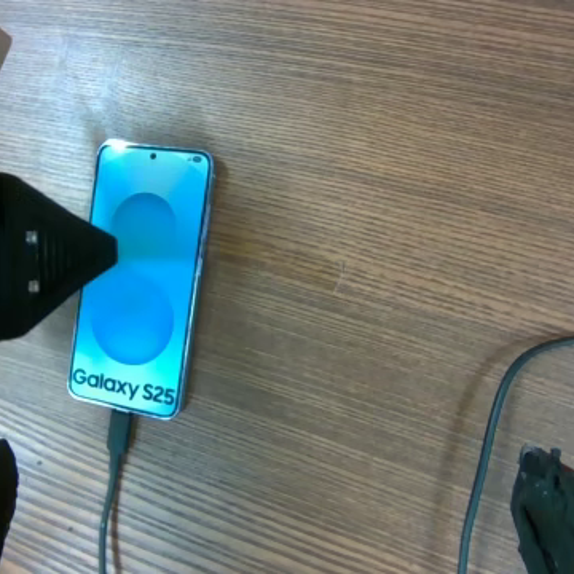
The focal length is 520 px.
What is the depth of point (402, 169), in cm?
26.0
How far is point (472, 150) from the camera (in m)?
0.253
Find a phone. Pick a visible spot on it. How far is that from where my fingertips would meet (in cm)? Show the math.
Where the fingertips would meet: pixel (265, 475), depth ≈ 9.5 cm
Phone: pixel (152, 180), depth ≈ 28.0 cm
Forward = object depth - fingertip depth = 28.0 - 9.5 = 18.5 cm
Right of the fingertips ≈ -6.1 cm
Down from the fingertips ≈ -9.1 cm
Straight-line distance = √(forward² + right² + down²) = √(18.5² + (-6.1)² + (-9.1)²) = 21.5 cm
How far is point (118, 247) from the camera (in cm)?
28.7
